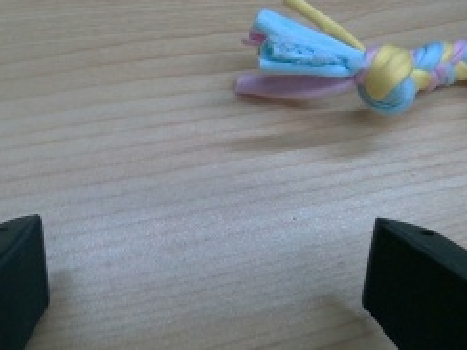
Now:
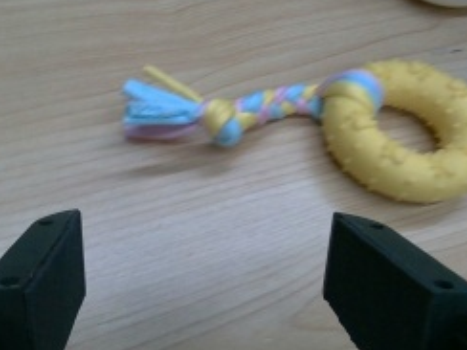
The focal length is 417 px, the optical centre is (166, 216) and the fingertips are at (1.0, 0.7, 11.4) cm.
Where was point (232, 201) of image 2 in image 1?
[391, 193]
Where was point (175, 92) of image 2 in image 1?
[326, 32]
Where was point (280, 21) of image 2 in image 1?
out of view
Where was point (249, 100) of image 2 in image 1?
[426, 53]
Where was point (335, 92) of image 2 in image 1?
out of view
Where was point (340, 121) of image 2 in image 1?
out of view
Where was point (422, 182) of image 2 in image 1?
out of view
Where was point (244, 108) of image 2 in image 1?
[419, 62]
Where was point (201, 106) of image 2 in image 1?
[367, 53]
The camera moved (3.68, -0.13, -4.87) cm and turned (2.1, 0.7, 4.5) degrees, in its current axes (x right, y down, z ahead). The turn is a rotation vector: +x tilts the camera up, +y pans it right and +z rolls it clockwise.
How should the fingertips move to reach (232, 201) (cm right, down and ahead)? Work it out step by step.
Match in image 1: (391, 193)
Lens distortion: small
Corrected for the turn = (391, 193) rotated by (-2.1, -0.7, -4.5) degrees = (382, 191)
Shift in x = 382 − 232 = 150 px
Pixels from centre = 382 − 166 = 216 px
Depth = (focal length × move right − pixels from centre × move ahead) ÷ shift = (417 × 3.68 − 216 × (-4.87)) ÷ 150 = (1534.56 − (-1051.92)) ÷ 150 = 2586.48 ÷ 150 = 17.2 cm
Right of the camera = (x − centre x) × depth ÷ focal length = (232 − 166) × 17.2 ÷ 417 = 2.7 cm
Down from the camera = (y − centre y) × depth ÷ focal length = (201 − 216) × 17.2 ÷ 417 = -0.6 cm
Offset = (right, down, depth) − fingertips = (2.7, -0.6, 17.2) − (1.0, 0.7, 11.4) = (1.7, -1.3, 5.8) cm
Would the fingertips close on that exact spot? no
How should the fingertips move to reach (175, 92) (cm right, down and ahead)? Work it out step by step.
Match in image 1: (326, 32)
Lens distortion: small
Corrected for the turn = (326, 32) rotated by (-2.1, -0.7, -4.5) degrees = (304, 39)
Shift in x = 304 − 175 = 129 px
Pixels from centre = 304 − 166 = 138 px
Depth = (focal length × move right − pixels from centre × move ahead) ÷ shift = (417 × 3.68 − 138 × (-4.87)) ÷ 129 = (1534.56 − (-672.06)) ÷ 129 = 2206.62 ÷ 129 = 17.1 cm
Right of the camera = (x − centre x) × depth ÷ focal length = (175 − 166) × 17.1 ÷ 417 = 0.4 cm
Down from the camera = (y − centre y) × depth ÷ focal length = (92 − 216) × 17.1 ÷ 417 = -5.1 cm
Offset = (right, down, depth) − fingertips = (0.4, -5.1, 17.1) − (1.0, 0.7, 11.4) = (-0.6, -5.8, 5.7) cm
Would the fingertips close on that exact spot? no
